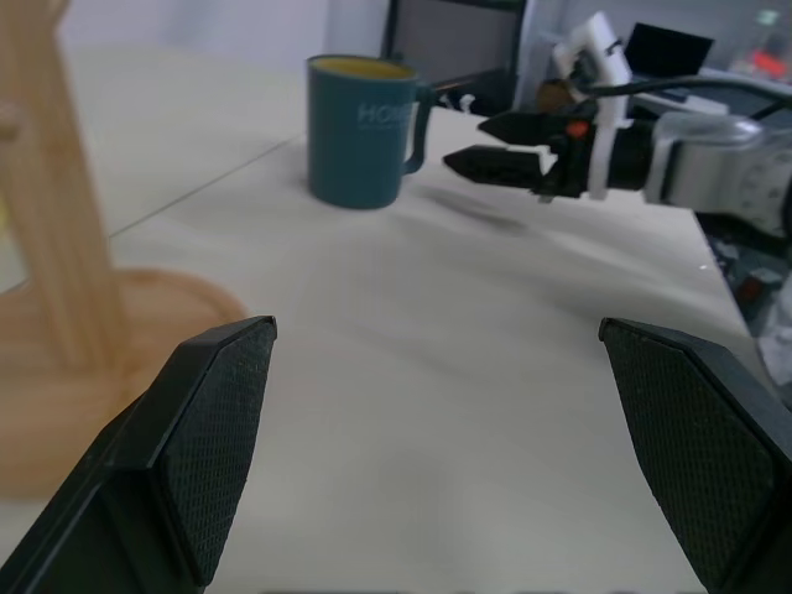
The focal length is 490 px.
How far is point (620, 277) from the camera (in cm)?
34.8
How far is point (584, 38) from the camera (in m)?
0.308
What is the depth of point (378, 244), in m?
0.339
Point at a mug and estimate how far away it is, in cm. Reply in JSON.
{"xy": [361, 130], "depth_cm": 34.2}
